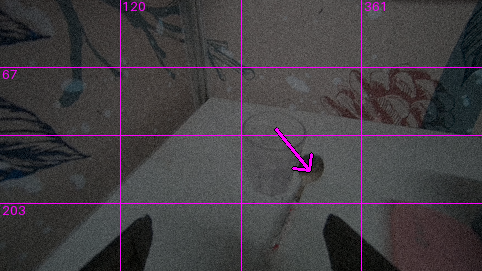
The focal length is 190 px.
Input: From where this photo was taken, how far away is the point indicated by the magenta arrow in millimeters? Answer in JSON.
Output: {"estimate_mm": 284}
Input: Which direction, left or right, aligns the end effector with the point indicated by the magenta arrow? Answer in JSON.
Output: {"estimate": "right"}
